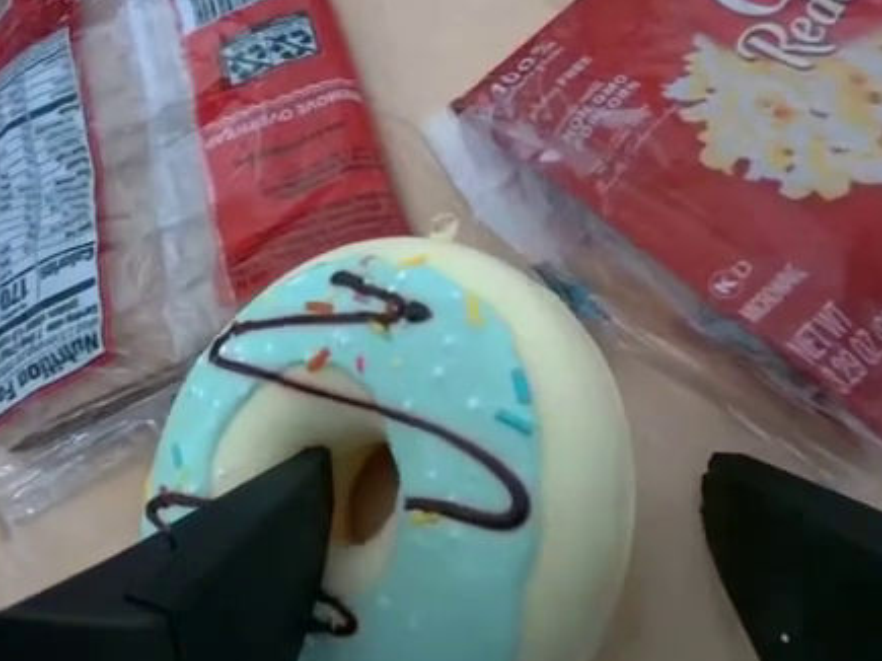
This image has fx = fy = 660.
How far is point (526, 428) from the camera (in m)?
0.085
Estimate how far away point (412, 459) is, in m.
0.089
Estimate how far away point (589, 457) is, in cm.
8.6
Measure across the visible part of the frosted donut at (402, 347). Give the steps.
Physical size ≈ 7.5 cm
Edge pixels: (151, 480), (633, 480)
Size in pixels = 633 - 151 = 482 px
